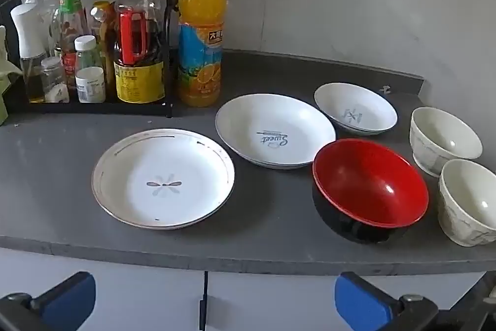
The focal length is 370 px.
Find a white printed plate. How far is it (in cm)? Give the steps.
Position in the image: (164, 177)
Opposite edges: (91, 179), (233, 179)
Span in the image = 233 - 91 = 142 px
Physical span ≈ 19.9 cm
Depth = focal length * physical span / span in the image = 370 * 19.9 / 142 = 51.9 cm
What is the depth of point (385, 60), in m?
0.76
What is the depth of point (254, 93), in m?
0.73
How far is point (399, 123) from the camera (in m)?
0.69
